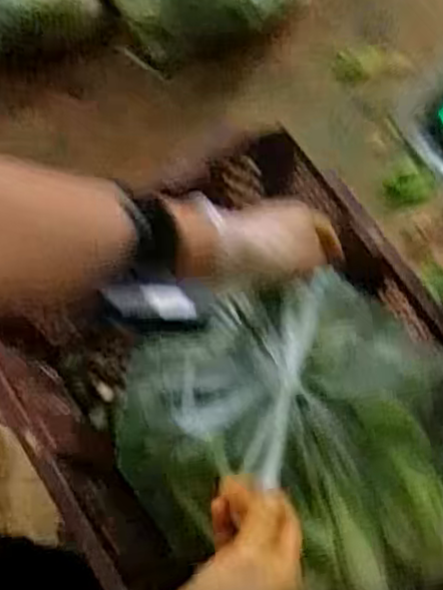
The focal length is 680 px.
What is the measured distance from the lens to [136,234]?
417 millimetres

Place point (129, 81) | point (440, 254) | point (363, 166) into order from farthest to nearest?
point (129, 81) → point (363, 166) → point (440, 254)

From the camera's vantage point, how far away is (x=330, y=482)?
0.486m

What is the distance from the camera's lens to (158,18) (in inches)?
59.89

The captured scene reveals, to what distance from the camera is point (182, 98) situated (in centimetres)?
159.4

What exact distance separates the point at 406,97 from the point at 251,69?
335 mm

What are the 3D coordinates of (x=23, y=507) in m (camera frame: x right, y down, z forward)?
(-0.338, 0.375, 1.230)

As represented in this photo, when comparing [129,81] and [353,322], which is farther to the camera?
[129,81]

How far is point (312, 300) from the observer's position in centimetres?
54.2

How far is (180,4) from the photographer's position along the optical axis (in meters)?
1.490

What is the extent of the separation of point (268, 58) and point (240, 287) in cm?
106.7

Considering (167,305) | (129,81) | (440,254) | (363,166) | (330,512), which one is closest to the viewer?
(167,305)

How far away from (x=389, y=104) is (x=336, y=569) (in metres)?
1.149

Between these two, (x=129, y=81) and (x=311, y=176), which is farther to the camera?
(x=129, y=81)

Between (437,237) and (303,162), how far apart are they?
0.927ft

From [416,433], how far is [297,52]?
3.822ft

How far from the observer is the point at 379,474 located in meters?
0.488

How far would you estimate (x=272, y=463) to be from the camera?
49.3 cm

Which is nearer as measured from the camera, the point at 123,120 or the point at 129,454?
the point at 129,454

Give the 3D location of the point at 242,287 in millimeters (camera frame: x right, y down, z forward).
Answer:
(19, -4, 551)

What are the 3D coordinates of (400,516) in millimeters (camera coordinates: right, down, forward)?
(136, 169, 491)

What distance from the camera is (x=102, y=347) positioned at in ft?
2.459

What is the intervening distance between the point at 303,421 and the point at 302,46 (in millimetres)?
1150
